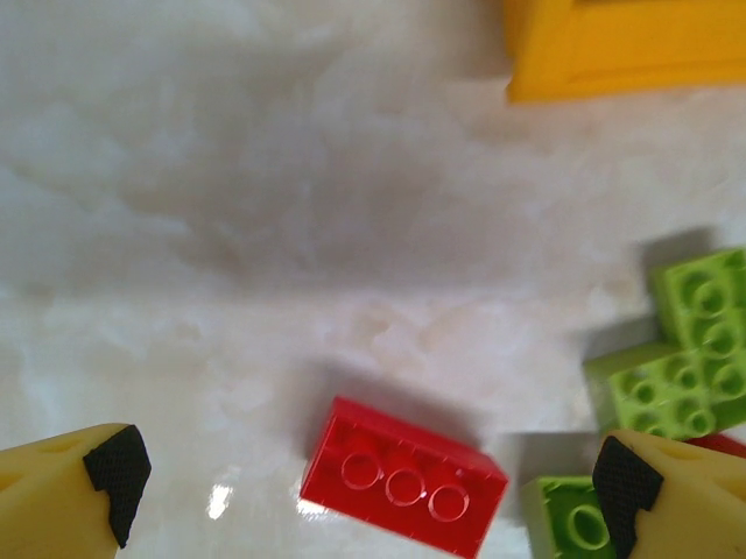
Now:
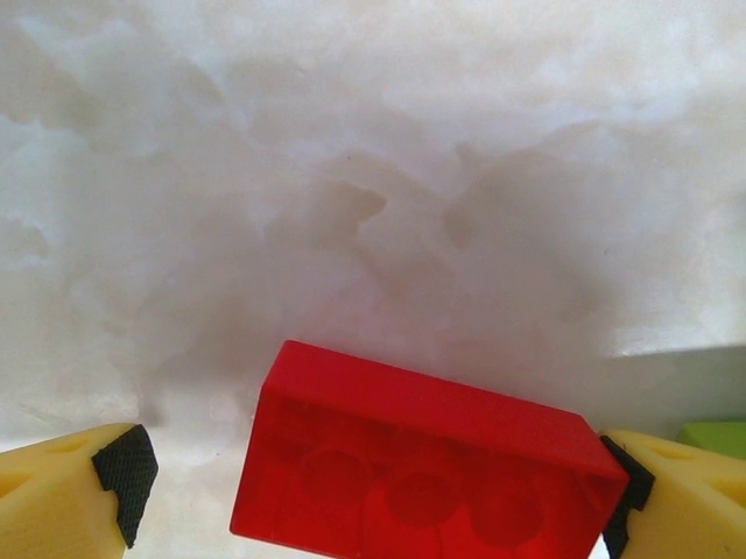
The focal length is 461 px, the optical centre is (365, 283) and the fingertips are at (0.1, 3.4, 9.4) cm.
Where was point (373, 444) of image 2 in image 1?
[379, 452]
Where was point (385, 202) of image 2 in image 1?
[388, 326]
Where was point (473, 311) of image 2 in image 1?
[433, 389]
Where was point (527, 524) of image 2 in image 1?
[458, 507]
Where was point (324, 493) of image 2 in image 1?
[350, 481]
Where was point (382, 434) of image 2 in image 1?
[384, 447]
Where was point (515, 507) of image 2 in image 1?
[448, 496]
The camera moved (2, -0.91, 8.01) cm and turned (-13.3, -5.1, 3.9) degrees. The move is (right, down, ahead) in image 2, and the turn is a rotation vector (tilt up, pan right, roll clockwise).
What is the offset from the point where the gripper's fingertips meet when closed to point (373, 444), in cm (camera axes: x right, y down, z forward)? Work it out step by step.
In image 1: (379, 452)
Lens distortion: small
Without the rotation = (379, 452) rotated by (13.3, 5.1, -3.9) degrees = (426, 336)
Shift in y = 336 - 444 = -108 px
Pixels from centre = 336 - 283 = 53 px
Depth = (focal length · move down - pixels from centre · move ahead) / shift = (461 · (-0.91) - 53 · 8.01) / (-108) = (-419.51 - 424.53) / (-108) = -844.04 / (-108) = 7.8 cm
Right of the camera = (x - centre x) · depth / focal length = (373 - 365) · 7.8 / 461 = 0.1 cm
Down from the camera = (y - centre y) · depth / focal length = (444 - 283) · 7.8 / 461 = 2.7 cm
From the fingertips = (right, down, depth) - fingertips = (0.1, 2.7, 7.8) - (0.1, 3.4, 9.4) = (0.0, -0.7, -1.6) cm
If I closed now, would that point be between the fingertips? maybe
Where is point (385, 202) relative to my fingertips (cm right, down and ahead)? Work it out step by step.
In image 1: (388, 326)
Lens distortion: small
Without the rotation = (388, 326) rotated by (13.3, 5.1, -3.9) degrees = (429, 215)
Shift in x = 429 - 385 = 44 px
Pixels from centre = 429 - 365 = 64 px
Depth = (focal length · move right - pixels from centre · move ahead) / shift = (461 · 2 - 64 · 8.01) / 44 = (922 - 512.64) / 44 = 409.36 / 44 = 9.3 cm
Right of the camera = (x - centre x) · depth / focal length = (385 - 365) · 9.3 / 461 = 0.4 cm
Down from the camera = (y - centre y) · depth / focal length = (202 - 283) · 9.3 / 461 = -1.6 cm
From the fingertips = (right, down, depth) - fingertips = (0.4, -1.6, 9.3) - (0.1, 3.4, 9.4) = (0.3, -5.0, -0.1) cm
If I closed now, would that point be between the fingertips? no
